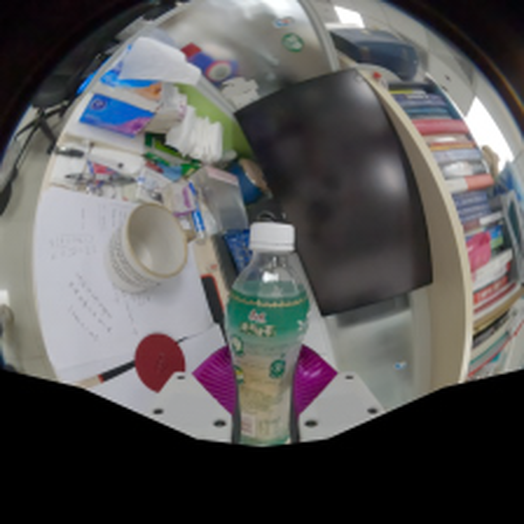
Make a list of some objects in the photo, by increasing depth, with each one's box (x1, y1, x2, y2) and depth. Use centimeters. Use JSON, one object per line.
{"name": "white paper sheet", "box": [91, 325, 225, 414], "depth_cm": 16.4}
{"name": "red round coaster", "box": [136, 335, 185, 393], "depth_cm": 23.2}
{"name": "white mug", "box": [105, 204, 187, 292], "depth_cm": 26.6}
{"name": "black monitor", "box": [236, 70, 433, 316], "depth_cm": 36.7}

